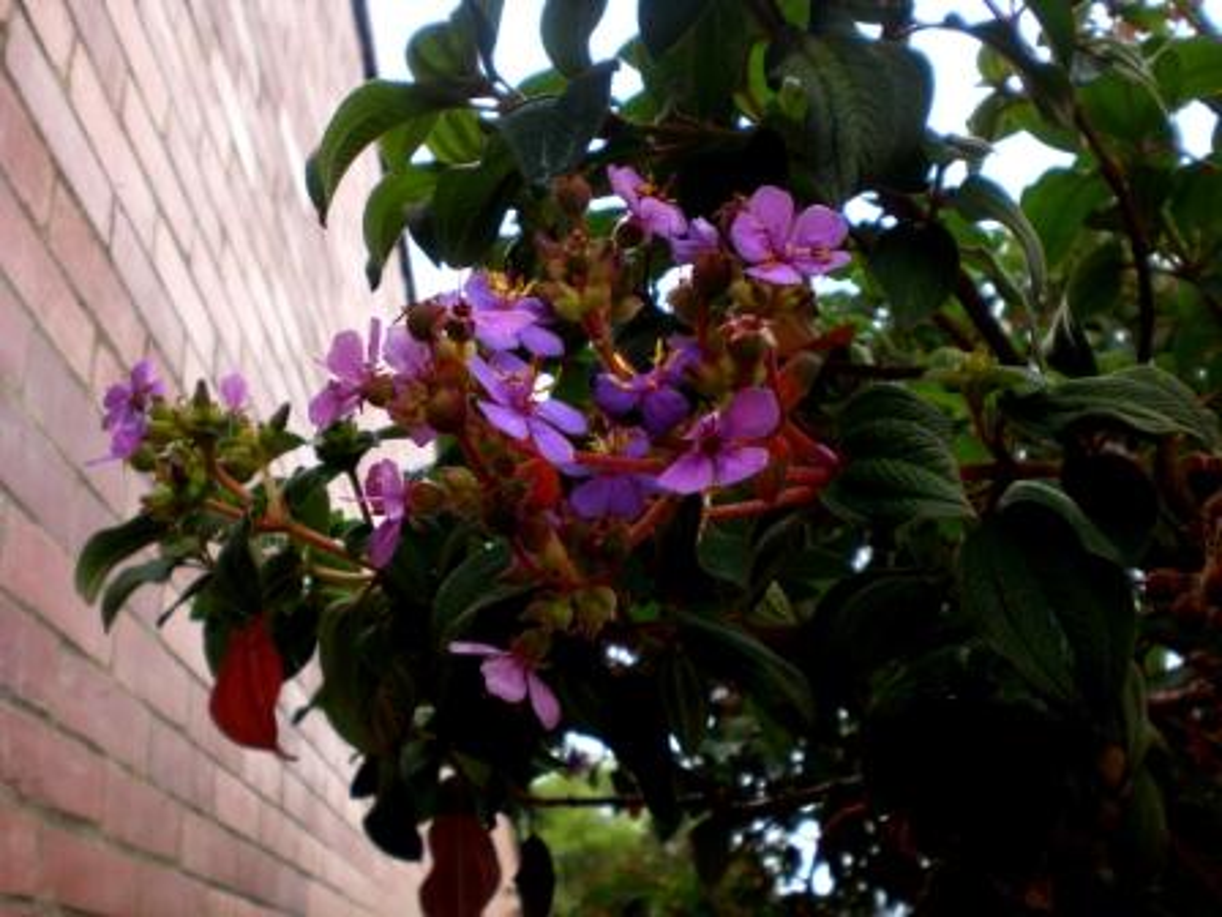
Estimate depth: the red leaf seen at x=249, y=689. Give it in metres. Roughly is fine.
The red leaf seen at x=249, y=689 has a depth from the camera of 1.33 m.
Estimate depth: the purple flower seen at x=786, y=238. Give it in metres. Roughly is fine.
The purple flower seen at x=786, y=238 has a depth from the camera of 1.00 m.
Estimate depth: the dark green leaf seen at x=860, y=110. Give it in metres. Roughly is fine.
The dark green leaf seen at x=860, y=110 has a depth from the camera of 1.10 m.
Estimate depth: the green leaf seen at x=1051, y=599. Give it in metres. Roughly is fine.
The green leaf seen at x=1051, y=599 has a depth from the camera of 1.06 m.
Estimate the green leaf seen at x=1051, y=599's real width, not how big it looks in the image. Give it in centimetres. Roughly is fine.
The physical width of the green leaf seen at x=1051, y=599 comes out to 7 cm.
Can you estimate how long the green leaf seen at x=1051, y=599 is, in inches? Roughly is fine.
A ruler laid along the green leaf seen at x=1051, y=599 would read about 5 in.
